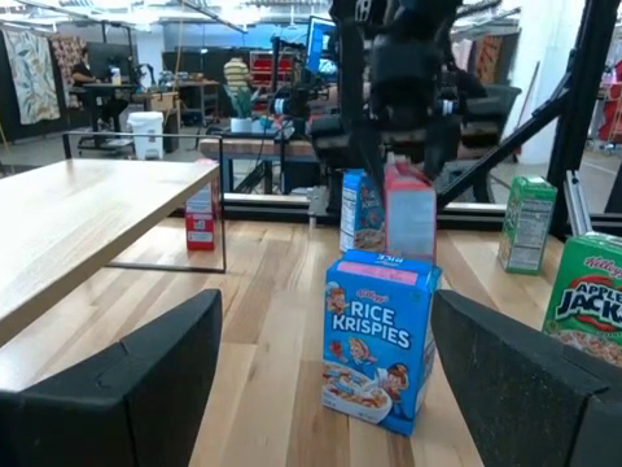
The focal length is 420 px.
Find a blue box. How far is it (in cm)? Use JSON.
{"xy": [379, 343], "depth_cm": 29.4}
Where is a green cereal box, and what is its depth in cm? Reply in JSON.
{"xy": [618, 283], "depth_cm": 33.2}
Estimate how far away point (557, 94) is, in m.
0.671
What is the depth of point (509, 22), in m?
3.940
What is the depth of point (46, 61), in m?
4.838
